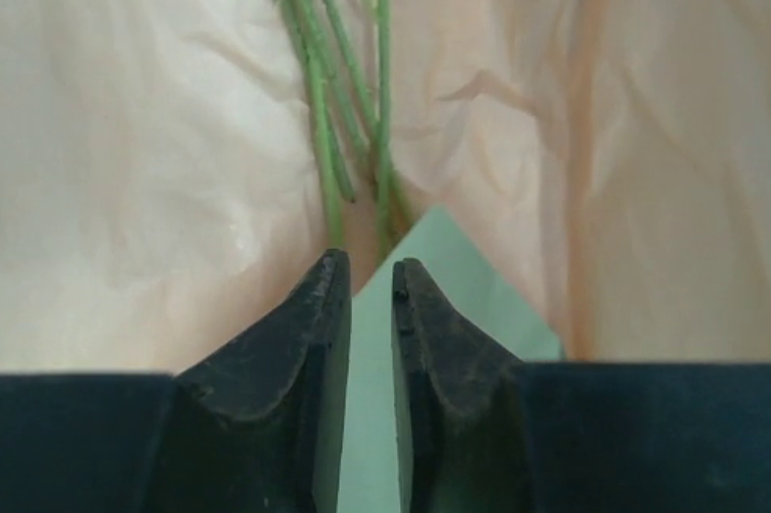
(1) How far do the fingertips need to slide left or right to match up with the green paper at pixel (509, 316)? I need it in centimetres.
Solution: Right 6.2 centimetres.
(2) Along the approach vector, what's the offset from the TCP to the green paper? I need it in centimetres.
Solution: 7.0 centimetres.
